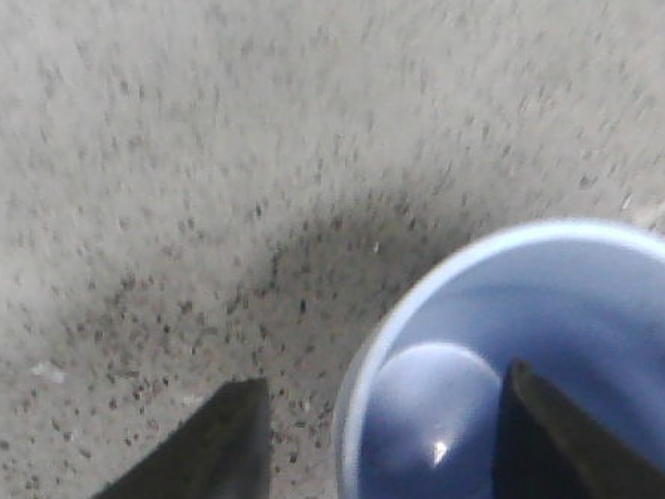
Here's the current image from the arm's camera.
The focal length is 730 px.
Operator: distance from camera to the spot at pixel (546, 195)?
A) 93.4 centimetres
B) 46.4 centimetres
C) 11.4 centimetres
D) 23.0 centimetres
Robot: D
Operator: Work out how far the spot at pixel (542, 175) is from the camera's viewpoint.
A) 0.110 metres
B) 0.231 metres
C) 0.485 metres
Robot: B
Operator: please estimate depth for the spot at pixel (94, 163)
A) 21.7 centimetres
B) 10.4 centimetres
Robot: A
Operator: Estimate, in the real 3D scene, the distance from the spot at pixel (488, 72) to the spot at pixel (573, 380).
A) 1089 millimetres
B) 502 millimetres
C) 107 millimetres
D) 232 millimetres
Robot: C
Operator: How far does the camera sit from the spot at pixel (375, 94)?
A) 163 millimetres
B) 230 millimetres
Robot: B
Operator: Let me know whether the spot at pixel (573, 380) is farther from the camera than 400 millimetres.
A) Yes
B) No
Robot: B
